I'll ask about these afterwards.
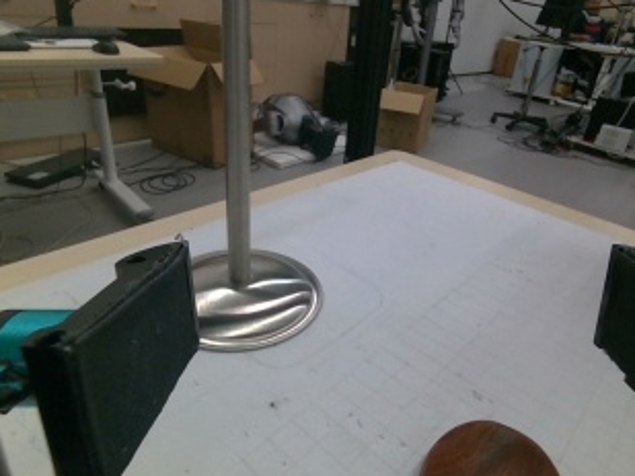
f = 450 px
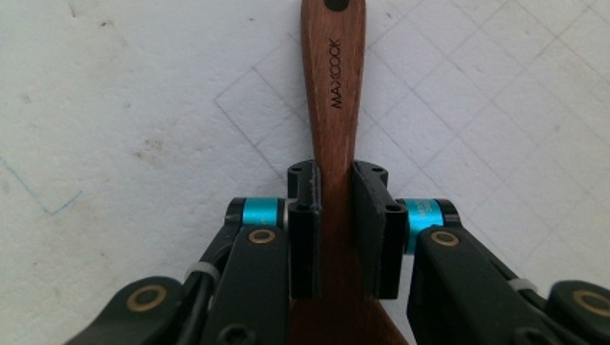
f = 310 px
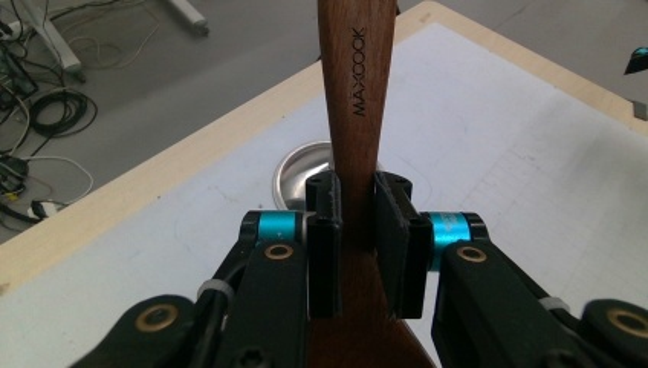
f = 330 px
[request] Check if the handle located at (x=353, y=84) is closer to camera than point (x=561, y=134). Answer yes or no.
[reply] yes
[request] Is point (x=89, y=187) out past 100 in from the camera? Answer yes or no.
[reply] no
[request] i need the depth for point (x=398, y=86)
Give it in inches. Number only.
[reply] 21.2
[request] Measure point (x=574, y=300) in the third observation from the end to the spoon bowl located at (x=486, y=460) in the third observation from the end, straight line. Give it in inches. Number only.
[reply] 9.7
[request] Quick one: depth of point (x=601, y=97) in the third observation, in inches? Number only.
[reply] 22.9
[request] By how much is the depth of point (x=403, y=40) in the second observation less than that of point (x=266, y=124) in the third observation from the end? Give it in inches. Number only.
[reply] 97.8
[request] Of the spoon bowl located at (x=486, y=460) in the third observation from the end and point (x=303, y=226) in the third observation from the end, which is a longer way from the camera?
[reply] point (x=303, y=226) in the third observation from the end
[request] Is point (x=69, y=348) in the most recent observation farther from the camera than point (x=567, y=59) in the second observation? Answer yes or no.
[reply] yes
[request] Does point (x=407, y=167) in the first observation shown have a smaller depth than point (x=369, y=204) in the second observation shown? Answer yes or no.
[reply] no
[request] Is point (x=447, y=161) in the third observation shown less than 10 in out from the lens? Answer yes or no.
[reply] no
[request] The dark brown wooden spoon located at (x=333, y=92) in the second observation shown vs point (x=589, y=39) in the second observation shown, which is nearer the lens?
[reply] dark brown wooden spoon located at (x=333, y=92) in the second observation shown
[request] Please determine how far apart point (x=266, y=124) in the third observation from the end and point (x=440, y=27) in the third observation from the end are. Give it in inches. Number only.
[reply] 96.8
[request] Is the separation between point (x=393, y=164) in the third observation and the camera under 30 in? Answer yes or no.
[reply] yes
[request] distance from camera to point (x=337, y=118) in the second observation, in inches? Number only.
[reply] 3.7
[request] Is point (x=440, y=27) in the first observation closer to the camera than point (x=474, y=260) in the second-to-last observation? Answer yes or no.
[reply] no
